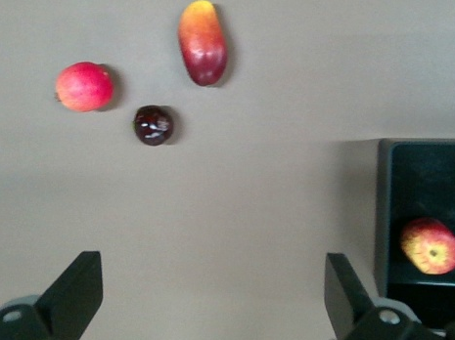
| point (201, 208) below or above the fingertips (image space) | above |
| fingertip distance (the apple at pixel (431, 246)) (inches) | 17 |
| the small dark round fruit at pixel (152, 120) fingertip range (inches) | 16 |
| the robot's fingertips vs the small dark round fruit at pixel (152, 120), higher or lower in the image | lower |
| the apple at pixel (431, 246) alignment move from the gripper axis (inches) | 10 to the right, then 5 down |
